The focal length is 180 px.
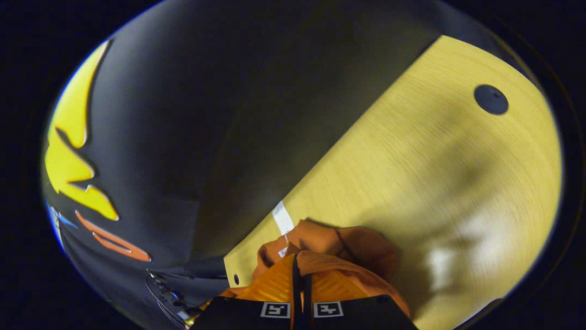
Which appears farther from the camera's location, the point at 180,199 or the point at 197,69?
the point at 180,199

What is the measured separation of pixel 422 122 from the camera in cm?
19.0

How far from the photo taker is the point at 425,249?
139mm

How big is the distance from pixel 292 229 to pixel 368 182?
18.2 centimetres

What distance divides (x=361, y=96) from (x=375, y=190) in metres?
0.167

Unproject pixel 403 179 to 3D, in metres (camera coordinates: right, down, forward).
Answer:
(0.146, 0.020, 0.197)

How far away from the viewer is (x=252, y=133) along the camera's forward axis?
20.7cm

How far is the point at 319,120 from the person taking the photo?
0.248m

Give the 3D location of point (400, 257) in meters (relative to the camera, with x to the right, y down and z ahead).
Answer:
(0.136, 0.131, 0.160)

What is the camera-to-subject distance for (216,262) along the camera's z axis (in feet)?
2.153

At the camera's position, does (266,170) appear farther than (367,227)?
Yes

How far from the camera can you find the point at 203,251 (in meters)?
0.437

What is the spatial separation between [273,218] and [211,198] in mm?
194

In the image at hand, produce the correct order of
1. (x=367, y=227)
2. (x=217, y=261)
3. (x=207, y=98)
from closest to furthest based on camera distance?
(x=207, y=98) → (x=367, y=227) → (x=217, y=261)

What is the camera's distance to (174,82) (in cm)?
11.0

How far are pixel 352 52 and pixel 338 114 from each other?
4.51 inches

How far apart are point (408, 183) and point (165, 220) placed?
1.296ft

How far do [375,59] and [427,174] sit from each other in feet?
0.642

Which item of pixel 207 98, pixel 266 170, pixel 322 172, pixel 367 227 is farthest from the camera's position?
pixel 322 172

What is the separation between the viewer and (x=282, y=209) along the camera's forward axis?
15.16 inches

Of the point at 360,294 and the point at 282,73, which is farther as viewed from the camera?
the point at 282,73

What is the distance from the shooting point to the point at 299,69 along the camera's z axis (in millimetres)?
167

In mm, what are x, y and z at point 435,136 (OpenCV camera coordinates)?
(187, -48, 172)
